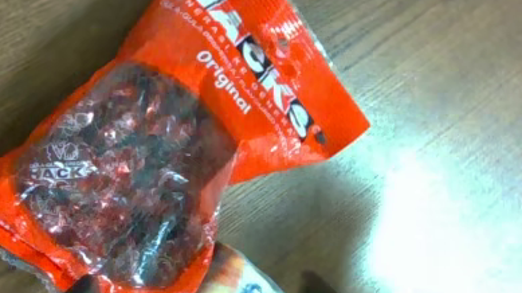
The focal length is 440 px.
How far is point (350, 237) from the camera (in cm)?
25.9
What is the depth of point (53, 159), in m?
0.164
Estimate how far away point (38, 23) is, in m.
0.186
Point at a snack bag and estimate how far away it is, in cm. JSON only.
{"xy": [218, 106], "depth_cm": 18.5}
